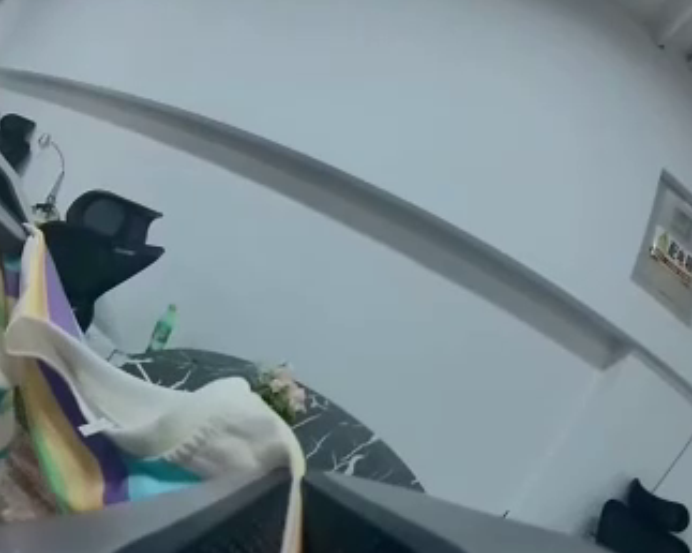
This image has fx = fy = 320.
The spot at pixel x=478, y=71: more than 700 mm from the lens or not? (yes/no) yes
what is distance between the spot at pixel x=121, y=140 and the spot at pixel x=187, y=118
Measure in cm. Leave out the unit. 48.2
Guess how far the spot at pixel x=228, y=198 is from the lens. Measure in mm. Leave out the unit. 1435
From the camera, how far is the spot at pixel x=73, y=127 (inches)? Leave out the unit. 62.6
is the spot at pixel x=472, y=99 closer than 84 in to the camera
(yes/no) yes
